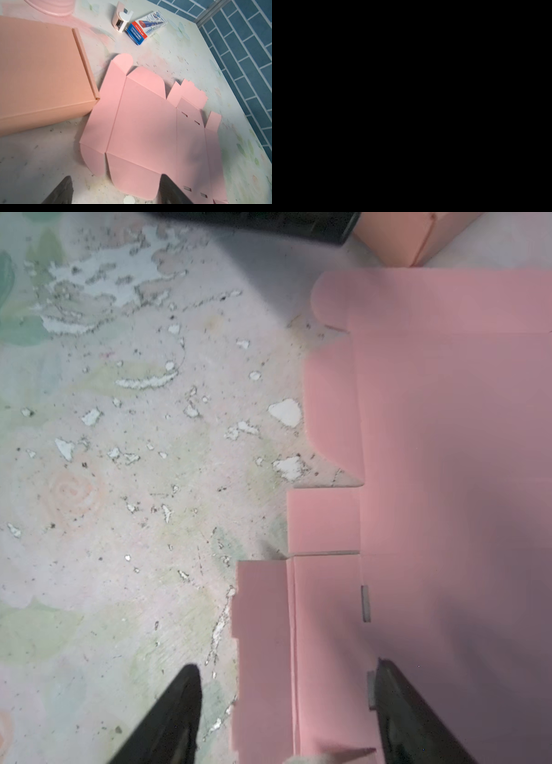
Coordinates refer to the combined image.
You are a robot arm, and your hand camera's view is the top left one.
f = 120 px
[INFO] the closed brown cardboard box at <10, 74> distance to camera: 9.6 centimeters
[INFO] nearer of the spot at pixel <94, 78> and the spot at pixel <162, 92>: The spot at pixel <94, 78>
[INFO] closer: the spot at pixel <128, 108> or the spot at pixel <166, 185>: The spot at pixel <166, 185>
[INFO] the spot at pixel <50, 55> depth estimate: 12.8 centimeters
